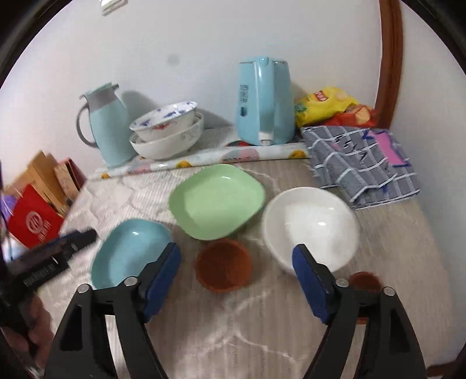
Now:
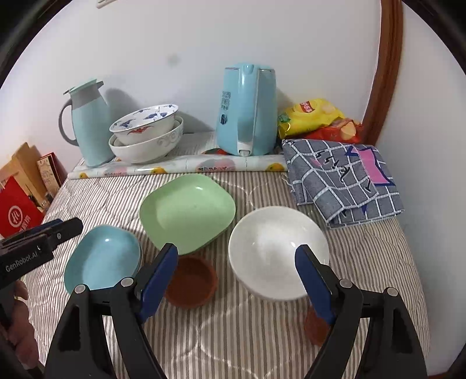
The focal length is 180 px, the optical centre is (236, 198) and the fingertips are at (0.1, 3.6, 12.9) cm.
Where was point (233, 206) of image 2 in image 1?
[261, 192]
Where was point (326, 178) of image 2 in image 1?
[347, 160]
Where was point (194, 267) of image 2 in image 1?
[228, 251]
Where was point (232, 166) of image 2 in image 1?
[256, 155]
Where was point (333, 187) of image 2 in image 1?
[355, 169]
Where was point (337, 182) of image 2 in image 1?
[357, 165]
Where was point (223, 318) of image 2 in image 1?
[259, 300]
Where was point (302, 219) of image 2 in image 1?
[328, 199]
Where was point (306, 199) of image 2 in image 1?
[330, 182]
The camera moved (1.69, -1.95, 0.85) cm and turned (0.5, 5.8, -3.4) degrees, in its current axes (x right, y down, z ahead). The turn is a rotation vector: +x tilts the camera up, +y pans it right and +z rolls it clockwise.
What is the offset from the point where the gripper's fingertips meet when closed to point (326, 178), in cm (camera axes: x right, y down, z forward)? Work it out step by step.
Match in image 1: (347, 160)
Lens distortion: too large to triangulate
Depth by eye ~ 28.7 cm
Right of the camera ~ 15.9 cm
Down from the camera ~ -3.6 cm
Offset = (right, down, depth) - fingertips = (15.9, -3.6, 28.7) - (0.1, 3.6, 12.9) = (15.8, -7.2, 15.8) cm
If I closed now, would that point be between the fingertips? no
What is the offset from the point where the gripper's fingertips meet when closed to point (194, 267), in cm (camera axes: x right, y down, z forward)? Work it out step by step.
Match in image 1: (228, 251)
Lens distortion: too large to triangulate
Depth by eye ~ 22.1 cm
Right of the camera ~ -5.5 cm
Down from the camera ~ 9.1 cm
Offset = (right, down, depth) - fingertips = (-5.5, 9.1, 22.1) - (0.1, 3.6, 12.9) = (-5.6, 5.5, 9.2) cm
If I closed now, would that point be between the fingertips? no
